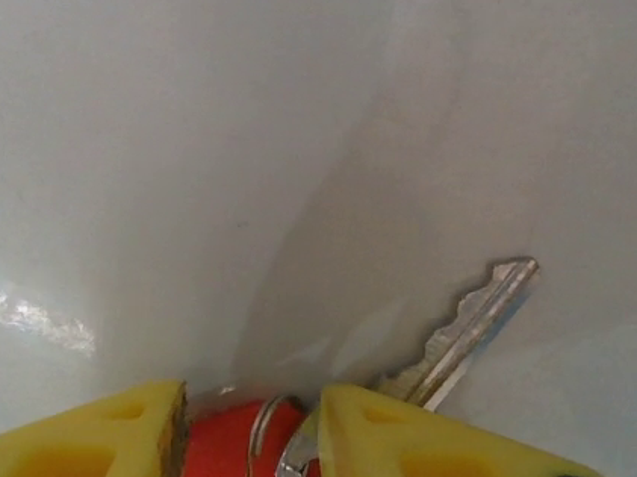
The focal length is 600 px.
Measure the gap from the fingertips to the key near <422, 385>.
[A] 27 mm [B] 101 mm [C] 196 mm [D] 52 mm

A

